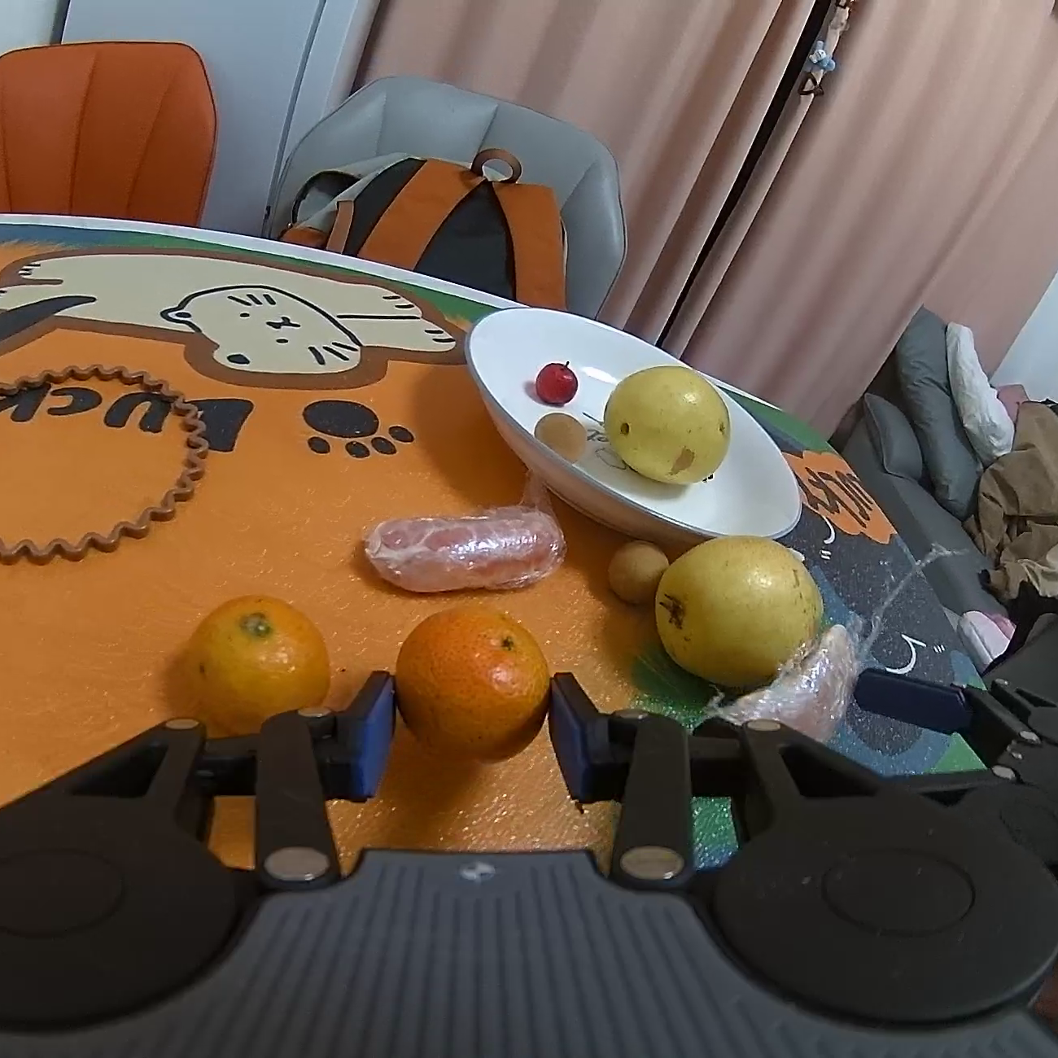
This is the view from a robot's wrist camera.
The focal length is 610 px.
Prompt: Measuring horizontal pixel position from the image's left edge, is the wavy brown hairband farther from that edge than the small brown fruit seen at (636, 560)?
A: yes B: no
Response: B

Prompt: Which of the orange seen at (472, 682) or the wavy brown hairband could a straight wire from the camera reach only using the longer length?
A: the wavy brown hairband B: the orange
Response: A

Prompt: If the two objects were slid sideways until they lined up along the camera's line of sight, which would block the other from view, the orange seen at (472, 682) or the yellow pear?
A: the yellow pear B: the orange
Response: B

Prompt: Suppose the camera were aimed squarely at the wavy brown hairband. Which way, left or right, should it pan to center the yellow pear?
A: right B: left
Response: A

Prompt: If you crop this photo from the bottom edge upward, is the wavy brown hairband the last of the two to be cut away, compared with the orange seen at (472, 682)?
A: yes B: no
Response: A

